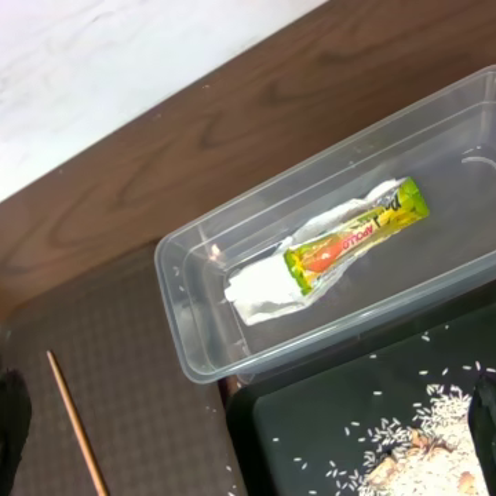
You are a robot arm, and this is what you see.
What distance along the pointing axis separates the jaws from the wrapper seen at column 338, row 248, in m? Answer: 0.300 m.
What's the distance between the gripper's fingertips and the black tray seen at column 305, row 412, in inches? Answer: Around 13.3 in, I'd say.
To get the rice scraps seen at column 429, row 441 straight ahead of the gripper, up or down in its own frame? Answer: Go down.
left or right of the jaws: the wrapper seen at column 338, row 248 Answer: Right!
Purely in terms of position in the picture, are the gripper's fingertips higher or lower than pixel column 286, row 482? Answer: In the picture, the gripper's fingertips appear higher than pixel column 286, row 482.
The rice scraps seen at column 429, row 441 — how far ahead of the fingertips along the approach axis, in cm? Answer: 19.1 cm in the pointing direction.
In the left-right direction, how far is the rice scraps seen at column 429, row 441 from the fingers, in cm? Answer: Maybe 14.9 cm right.
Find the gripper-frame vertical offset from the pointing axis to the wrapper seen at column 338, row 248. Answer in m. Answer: The gripper should go 0.101 m down.
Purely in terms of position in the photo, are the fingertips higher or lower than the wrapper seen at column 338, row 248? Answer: In the photo, the fingertips appear lower than the wrapper seen at column 338, row 248.
